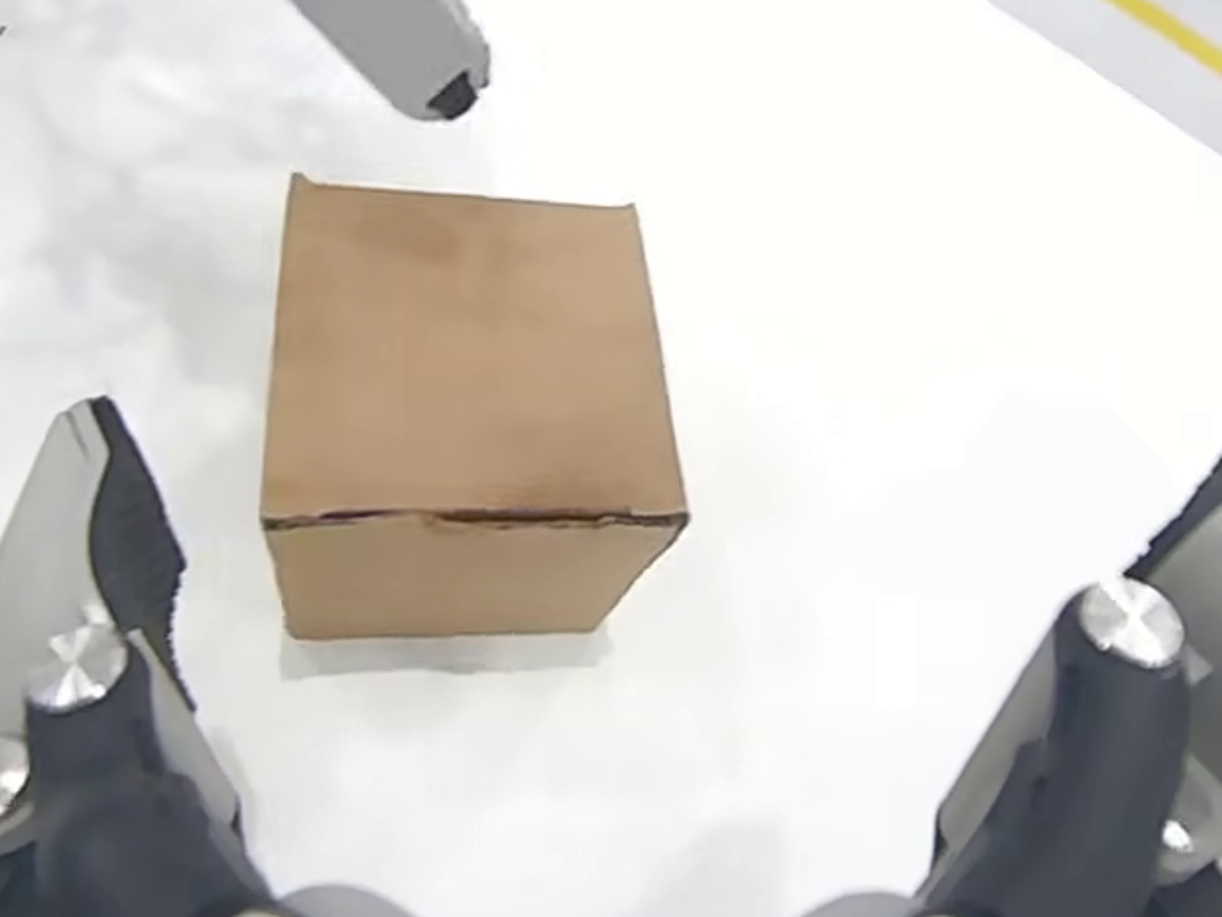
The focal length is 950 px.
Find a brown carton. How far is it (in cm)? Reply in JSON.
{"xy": [469, 433], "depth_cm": 19.0}
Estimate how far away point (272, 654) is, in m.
0.247
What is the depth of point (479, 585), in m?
0.216
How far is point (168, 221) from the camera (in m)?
0.300
